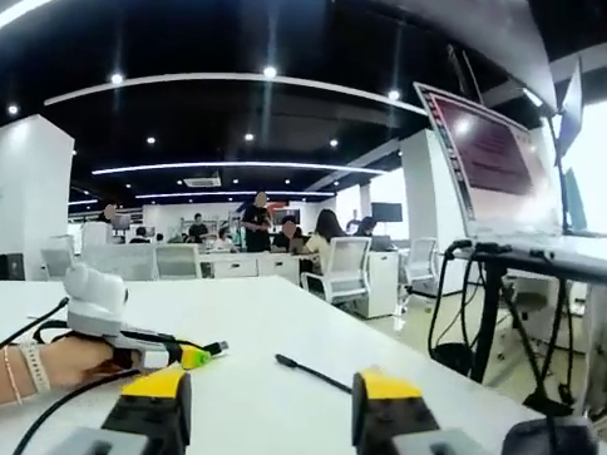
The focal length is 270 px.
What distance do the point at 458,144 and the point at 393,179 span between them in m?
5.771

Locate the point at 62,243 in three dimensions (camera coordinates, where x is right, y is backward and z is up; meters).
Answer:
(-2.395, -1.817, -0.111)

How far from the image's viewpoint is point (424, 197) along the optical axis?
3.865m

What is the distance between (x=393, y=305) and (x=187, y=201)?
4379 millimetres

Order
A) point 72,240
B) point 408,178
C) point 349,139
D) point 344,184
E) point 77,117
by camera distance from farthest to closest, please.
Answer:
point 344,184, point 349,139, point 408,178, point 77,117, point 72,240

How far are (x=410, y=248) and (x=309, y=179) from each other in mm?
3199

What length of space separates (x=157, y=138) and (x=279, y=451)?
497.0cm

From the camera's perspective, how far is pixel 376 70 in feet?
9.134

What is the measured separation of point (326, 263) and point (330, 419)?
2.074m

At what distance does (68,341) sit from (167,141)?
4895 mm

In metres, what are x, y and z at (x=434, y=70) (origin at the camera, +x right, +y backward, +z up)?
(1.708, -2.602, 1.981)

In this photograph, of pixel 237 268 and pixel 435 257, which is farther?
pixel 435 257

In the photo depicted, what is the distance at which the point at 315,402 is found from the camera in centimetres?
21.5

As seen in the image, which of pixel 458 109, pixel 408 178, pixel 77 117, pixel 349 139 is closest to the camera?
pixel 458 109

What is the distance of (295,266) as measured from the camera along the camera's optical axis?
2541mm

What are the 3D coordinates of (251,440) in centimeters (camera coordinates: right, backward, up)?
(-3.5, -15.5, -16.8)

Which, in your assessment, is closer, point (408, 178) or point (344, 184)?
point (408, 178)

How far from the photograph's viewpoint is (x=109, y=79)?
217.7cm

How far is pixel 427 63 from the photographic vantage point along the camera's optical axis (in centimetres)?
248.1

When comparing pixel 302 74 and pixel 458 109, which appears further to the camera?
pixel 302 74

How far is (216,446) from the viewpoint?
0.466 feet

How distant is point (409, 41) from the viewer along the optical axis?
7.131 ft

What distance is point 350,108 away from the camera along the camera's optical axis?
147.03 inches
